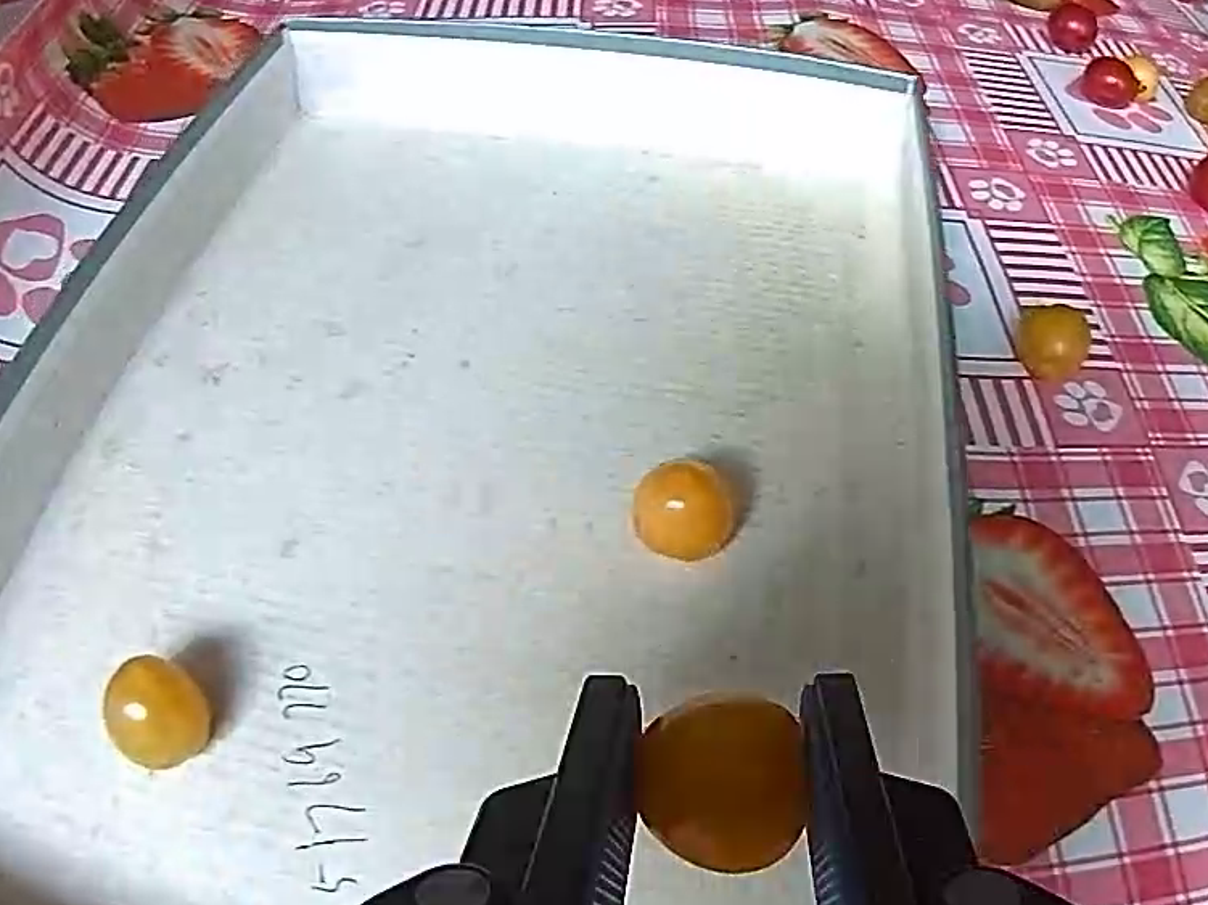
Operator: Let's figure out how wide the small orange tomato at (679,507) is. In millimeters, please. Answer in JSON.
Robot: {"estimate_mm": 21}
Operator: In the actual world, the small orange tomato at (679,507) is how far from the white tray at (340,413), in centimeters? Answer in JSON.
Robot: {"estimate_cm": 9}
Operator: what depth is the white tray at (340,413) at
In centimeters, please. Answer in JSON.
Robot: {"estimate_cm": 23}
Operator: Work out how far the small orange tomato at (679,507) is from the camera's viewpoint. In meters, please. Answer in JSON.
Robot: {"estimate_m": 0.20}
